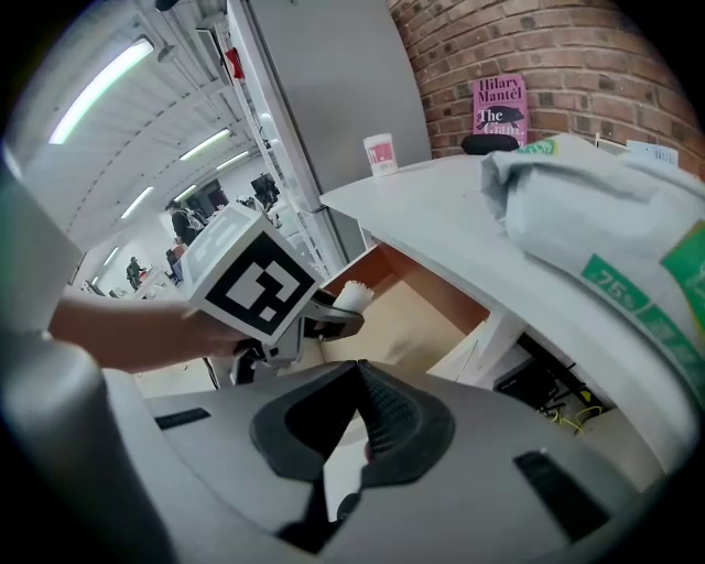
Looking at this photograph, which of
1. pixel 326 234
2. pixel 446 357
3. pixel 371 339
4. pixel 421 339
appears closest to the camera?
pixel 446 357

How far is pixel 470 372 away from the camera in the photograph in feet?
0.689

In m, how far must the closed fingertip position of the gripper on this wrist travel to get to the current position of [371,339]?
0.248

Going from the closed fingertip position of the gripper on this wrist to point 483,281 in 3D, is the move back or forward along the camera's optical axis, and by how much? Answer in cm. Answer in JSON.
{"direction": "back", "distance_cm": 4.9}

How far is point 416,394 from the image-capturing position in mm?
63

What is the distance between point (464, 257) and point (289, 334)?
12.8 centimetres

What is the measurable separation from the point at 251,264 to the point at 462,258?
109mm

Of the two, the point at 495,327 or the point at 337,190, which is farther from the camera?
the point at 337,190

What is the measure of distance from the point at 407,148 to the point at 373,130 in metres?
0.146

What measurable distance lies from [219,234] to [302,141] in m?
0.462

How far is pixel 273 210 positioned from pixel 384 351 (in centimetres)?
167.1

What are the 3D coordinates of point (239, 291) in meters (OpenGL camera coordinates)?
(-0.069, -0.006, -0.086)

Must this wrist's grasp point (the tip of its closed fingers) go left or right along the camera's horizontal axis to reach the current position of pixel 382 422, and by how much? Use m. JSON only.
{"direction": "right", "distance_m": 0.021}

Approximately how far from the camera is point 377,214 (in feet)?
0.440

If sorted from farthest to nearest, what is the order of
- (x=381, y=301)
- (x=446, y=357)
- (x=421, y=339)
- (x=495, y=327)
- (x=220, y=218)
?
(x=381, y=301) → (x=421, y=339) → (x=446, y=357) → (x=495, y=327) → (x=220, y=218)

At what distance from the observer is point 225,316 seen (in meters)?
0.083

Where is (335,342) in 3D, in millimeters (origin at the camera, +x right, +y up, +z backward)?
(-49, -144, -373)

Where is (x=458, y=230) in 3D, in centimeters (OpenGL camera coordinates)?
(5.4, 2.6, -7.7)

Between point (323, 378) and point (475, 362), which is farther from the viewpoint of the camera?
point (475, 362)

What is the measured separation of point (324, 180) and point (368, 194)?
33.1 cm

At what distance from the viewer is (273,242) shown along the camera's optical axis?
93 millimetres

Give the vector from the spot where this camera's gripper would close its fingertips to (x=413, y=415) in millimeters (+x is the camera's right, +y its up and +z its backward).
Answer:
(30, -2, 52)

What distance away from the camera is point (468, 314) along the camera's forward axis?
199mm

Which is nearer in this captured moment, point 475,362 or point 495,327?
point 495,327

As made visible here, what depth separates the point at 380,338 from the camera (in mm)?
333

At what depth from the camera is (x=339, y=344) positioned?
36.6 cm

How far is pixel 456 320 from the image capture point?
24.9 cm
